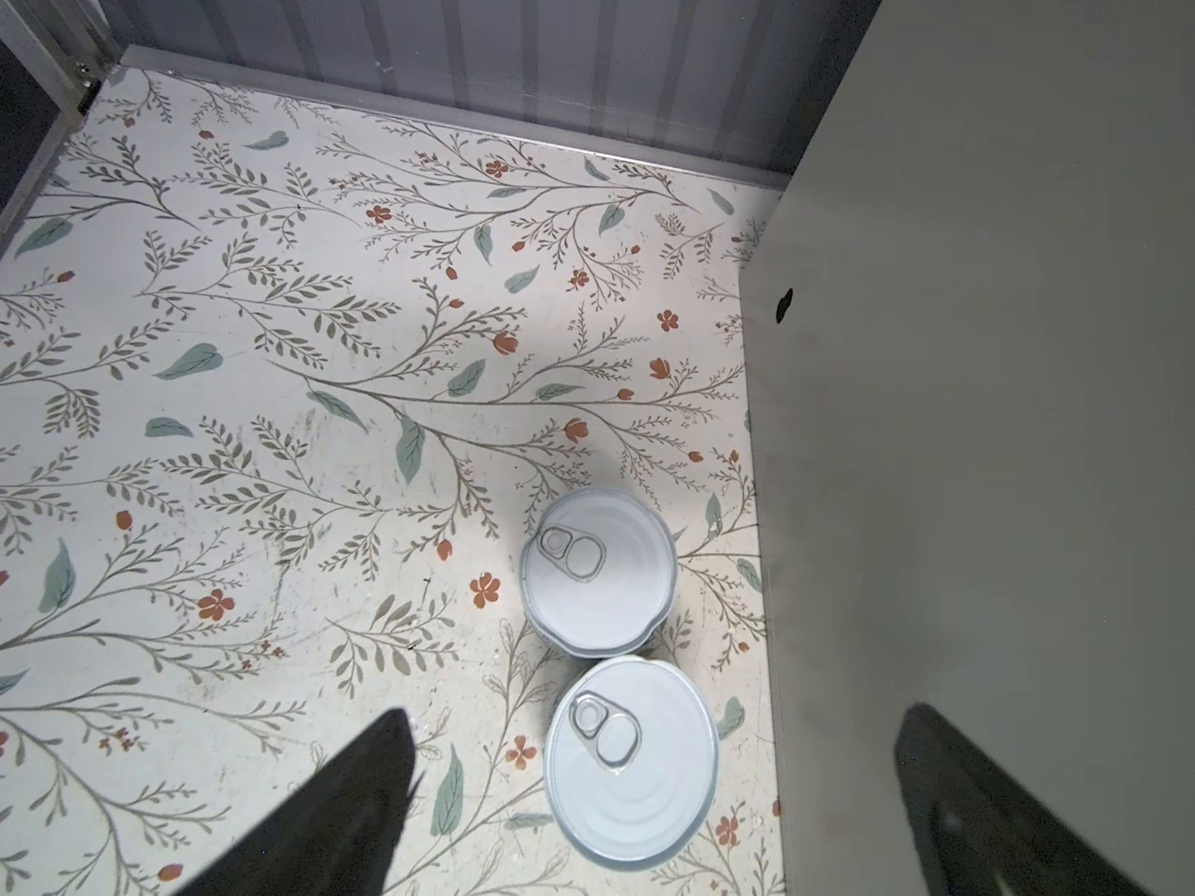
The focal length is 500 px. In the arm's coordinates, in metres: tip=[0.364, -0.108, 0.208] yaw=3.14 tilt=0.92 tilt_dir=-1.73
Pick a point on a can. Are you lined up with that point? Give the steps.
Can: pixel (632, 741)
Spot straight below the gripper: (588, 717)
Error right in the picture ~ 0.019 m
Error up in the picture ~ -0.009 m
Picture right, in the arm's axes = (cos(yaw), sin(yaw)) = (cos(3.14), sin(3.14)) = (-1.000, 0.002)
Picture up, in the arm's axes = (-sin(yaw), cos(yaw)) = (-0.002, -1.000)
Move = error right * picture right + error up * picture up = 0.019 * (-1.000, 0.002) + (-0.009) * (-0.002, -1.000) = (-0.019, 0.009) m
Goal = tip + move = (0.364, -0.108) + (-0.019, 0.009) = (0.345, -0.099) m
Distance to move = sqrt((-0.019)**2 + 0.009**2) = 0.021 m
Lined up (within 0.02 m)? 0.021 >= 0.02, so no
